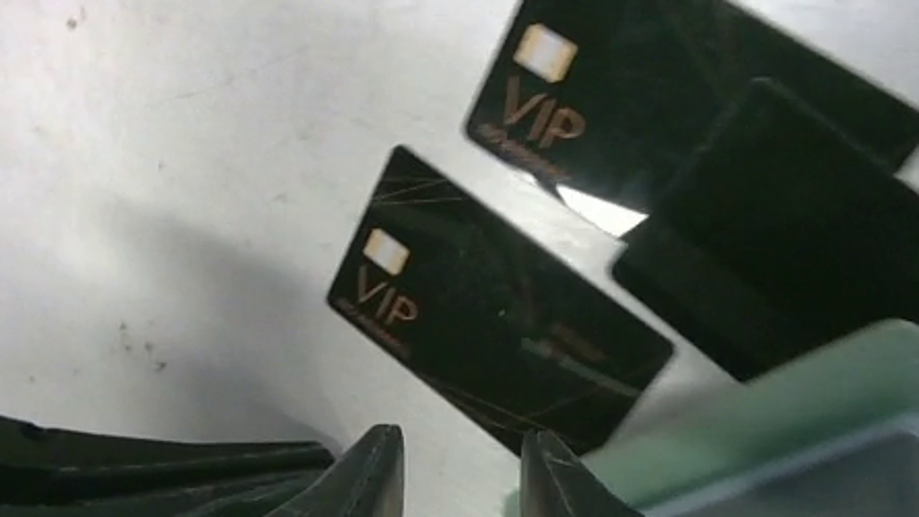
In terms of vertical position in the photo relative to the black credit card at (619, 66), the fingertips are further down.
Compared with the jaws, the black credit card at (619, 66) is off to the right.
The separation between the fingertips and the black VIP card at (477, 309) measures 64 mm.
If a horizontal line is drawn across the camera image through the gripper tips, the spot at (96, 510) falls below it.
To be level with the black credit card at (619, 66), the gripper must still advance 72 mm.
